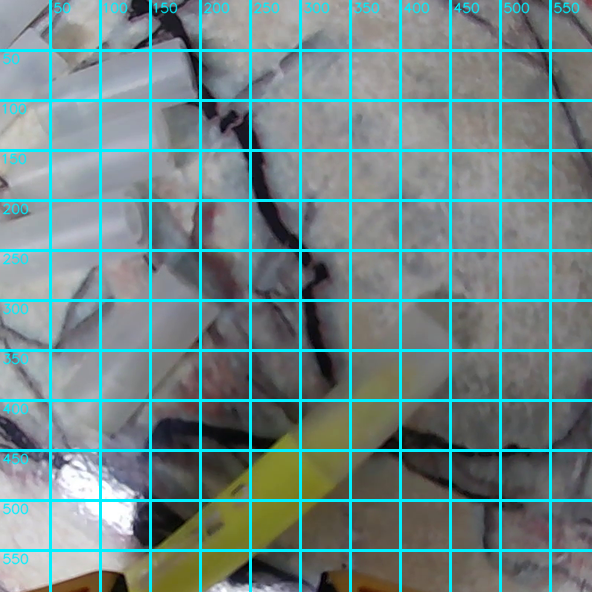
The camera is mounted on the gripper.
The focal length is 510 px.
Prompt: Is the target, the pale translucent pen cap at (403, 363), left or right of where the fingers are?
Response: Compared with the jaws, the pale translucent pen cap at (403, 363) is off to the right.

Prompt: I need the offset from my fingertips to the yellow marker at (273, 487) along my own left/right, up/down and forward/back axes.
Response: I can touch the yellow marker at (273, 487) with my fingertips by moving 0.7 cm to the right, 1.2 cm up and 0.9 cm forward.

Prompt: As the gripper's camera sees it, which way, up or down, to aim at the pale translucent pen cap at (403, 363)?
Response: In the wrist camera image, pointing straight at the pale translucent pen cap at (403, 363) requires the gripper to move up.

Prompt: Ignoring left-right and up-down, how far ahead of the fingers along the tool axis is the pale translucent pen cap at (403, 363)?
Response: Measured along the approach axis, the fingertips are short of the pale translucent pen cap at (403, 363) by 2.1 cm.

